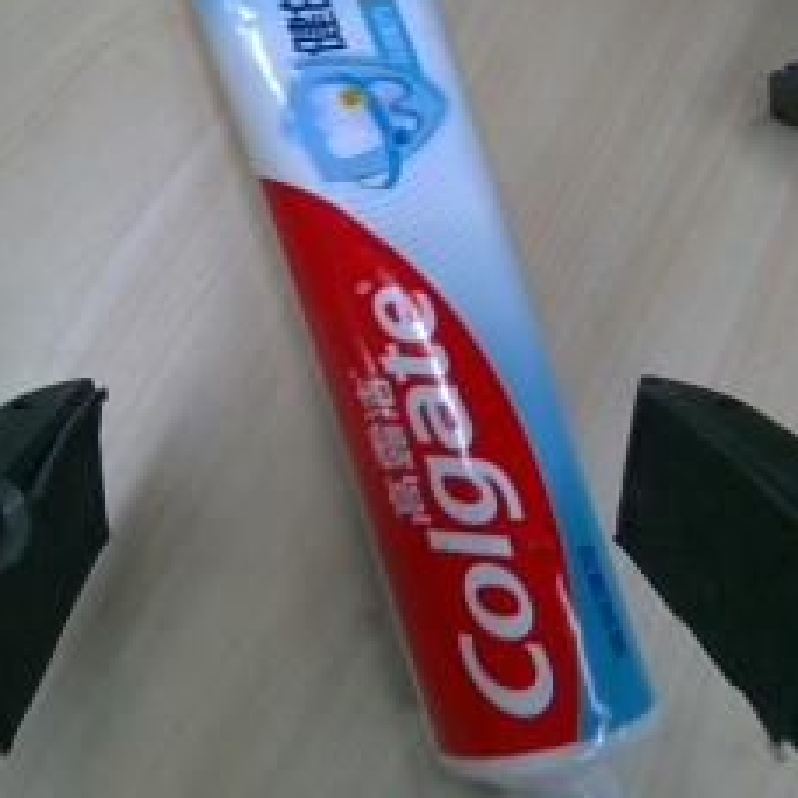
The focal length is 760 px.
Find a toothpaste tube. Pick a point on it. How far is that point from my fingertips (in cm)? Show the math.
Where the fingertips would meet: at (355, 428), depth ≈ 11.4 cm
Toothpaste tube: at (323, 36), depth ≈ 14.8 cm
Forward = object depth - fingertip depth = 14.8 - 11.4 = 3.4 cm
Right of the fingertips ≈ -0.3 cm
Down from the fingertips ≈ -7.4 cm
Distance = √(forward² + right² + down²) = √(3.4² + (-0.3)² + (-7.4)²) = 8.1 cm
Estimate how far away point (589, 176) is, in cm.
17.6
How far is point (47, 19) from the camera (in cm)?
16.0
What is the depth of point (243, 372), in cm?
15.3
